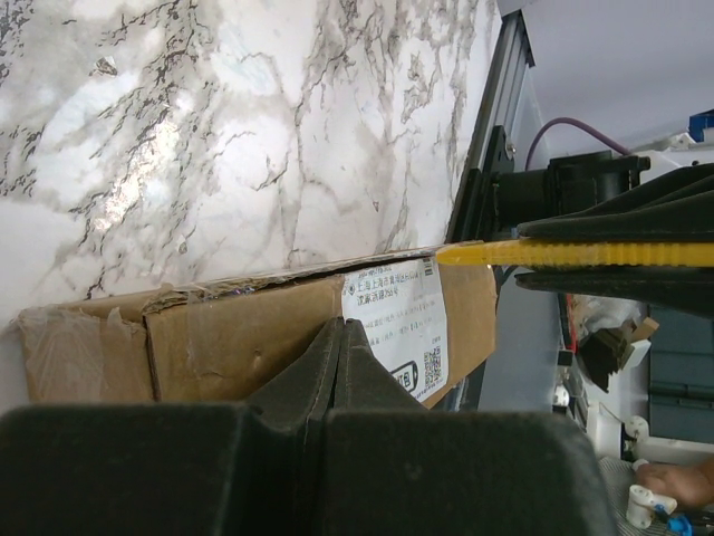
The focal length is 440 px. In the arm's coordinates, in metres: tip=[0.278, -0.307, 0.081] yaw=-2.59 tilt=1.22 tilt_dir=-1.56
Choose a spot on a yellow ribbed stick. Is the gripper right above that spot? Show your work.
Yellow ribbed stick: at (527, 251)
Where the gripper would land: (211, 322)
Offset right in the picture: about 0.059 m
Offset up in the picture: about 0.029 m
Picture right, in the arm's axes = (cos(yaw), sin(yaw)) = (cos(-2.59), sin(-2.59)) = (-0.852, -0.524)
Picture up, in the arm's axes = (-sin(yaw), cos(yaw)) = (0.524, -0.852)
Move = offset right * picture right + offset up * picture up = 0.059 * (-0.852, -0.524) + 0.029 * (0.524, -0.852) = (-0.035, -0.056) m
Target = tip + move = (0.278, -0.307) + (-0.035, -0.056) = (0.243, -0.363) m
Distance to move = sqrt((-0.035)^2 + (-0.056)^2) = 0.066 m
Lined up (within 0.02 m)? 0.066 >= 0.02, so no
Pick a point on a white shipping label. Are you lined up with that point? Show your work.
White shipping label: at (395, 298)
Where the gripper would land: (211, 322)
Offset right in the picture: about 0.037 m
Offset up in the picture: about 0.010 m
Picture right, in the arm's axes = (cos(yaw), sin(yaw)) = (cos(-2.59), sin(-2.59)) = (-0.852, -0.524)
Picture up, in the arm's axes = (-sin(yaw), cos(yaw)) = (0.524, -0.852)
Move = offset right * picture right + offset up * picture up = 0.037 * (-0.852, -0.524) + 0.010 * (0.524, -0.852) = (-0.026, -0.028) m
Target = tip + move = (0.278, -0.307) + (-0.026, -0.028) = (0.252, -0.335) m
Distance to move = sqrt((-0.026)^2 + (-0.028)^2) = 0.038 m
Lined up (within 0.02 m)? 0.038 >= 0.02, so no
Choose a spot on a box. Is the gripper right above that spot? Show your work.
Box: at (209, 341)
Where the gripper would land: (211, 322)
Offset right in the picture: about -0.051 m
Offset up in the picture: about 0.000 m
Picture right, in the arm's axes = (cos(yaw), sin(yaw)) = (cos(-2.59), sin(-2.59)) = (-0.852, -0.524)
Picture up, in the arm's axes = (-sin(yaw), cos(yaw)) = (0.524, -0.852)
Move = offset right * picture right + offset up * picture up = -0.051 * (-0.852, -0.524) + 0.000 * (0.524, -0.852) = (0.043, 0.027) m
Target = tip + move = (0.278, -0.307) + (0.043, 0.027) = (0.321, -0.280) m
Distance to move = sqrt(0.043^2 + 0.027^2) = 0.051 m
Lined up (within 0.02 m)? 0.051 >= 0.02, so no
